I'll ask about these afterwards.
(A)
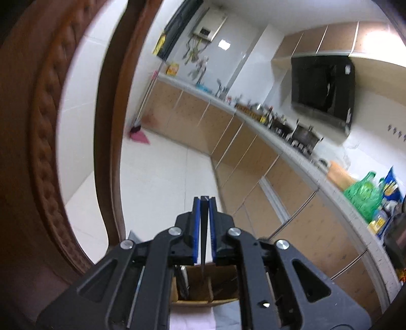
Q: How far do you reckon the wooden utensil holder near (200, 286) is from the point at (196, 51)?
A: I get 2.61 metres.
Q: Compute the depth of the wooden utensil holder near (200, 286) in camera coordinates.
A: Its depth is about 0.24 metres.
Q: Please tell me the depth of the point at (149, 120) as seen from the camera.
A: The point at (149, 120) sits about 2.01 metres away.
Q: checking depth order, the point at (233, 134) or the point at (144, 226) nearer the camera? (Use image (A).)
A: Closer: the point at (144, 226)
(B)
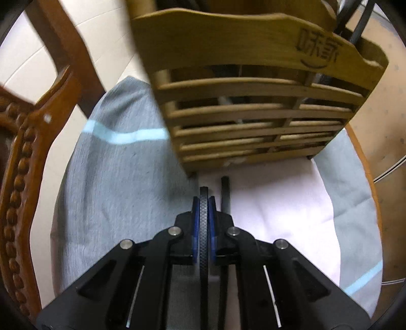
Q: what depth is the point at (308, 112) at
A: Approximately 0.08 metres.
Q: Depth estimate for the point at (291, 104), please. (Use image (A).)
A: About 1.61 metres.
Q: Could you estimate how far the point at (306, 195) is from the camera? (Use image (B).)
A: Maybe 0.13 metres.
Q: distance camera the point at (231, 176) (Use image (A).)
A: Somewhere near 1.47 metres.
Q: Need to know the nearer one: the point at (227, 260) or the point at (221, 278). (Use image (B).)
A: It looks like the point at (227, 260) is nearer.
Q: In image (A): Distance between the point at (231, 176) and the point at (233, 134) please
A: Roughly 0.58 metres.
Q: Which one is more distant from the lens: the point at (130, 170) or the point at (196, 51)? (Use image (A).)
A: Probably the point at (196, 51).
